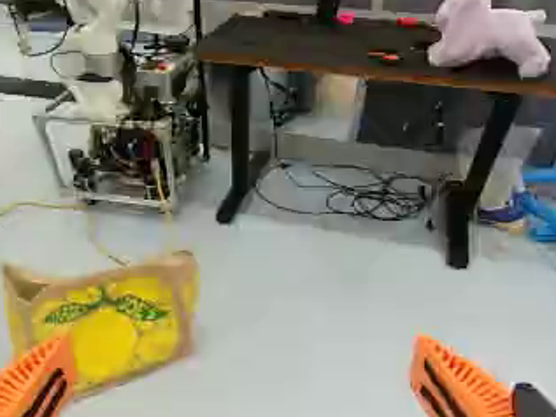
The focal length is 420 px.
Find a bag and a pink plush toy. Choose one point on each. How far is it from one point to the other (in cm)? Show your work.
Bag: pixel (114, 323), depth ≈ 106.3 cm
Pink plush toy: pixel (488, 28), depth ≈ 106.8 cm
Difference across the image ≈ 121.2 cm
Depth difference = 106.8 - 106.3 = 0.5 cm
Straight-line distance = √(difference across the image² + depth difference²) = √(121.2² + 0.5²) = 121.2 cm
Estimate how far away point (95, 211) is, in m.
1.701
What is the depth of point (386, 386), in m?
1.118
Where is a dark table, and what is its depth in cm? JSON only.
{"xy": [300, 39], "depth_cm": 134.1}
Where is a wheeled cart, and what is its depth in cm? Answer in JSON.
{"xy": [128, 155], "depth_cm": 159.7}
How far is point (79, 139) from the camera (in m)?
1.871
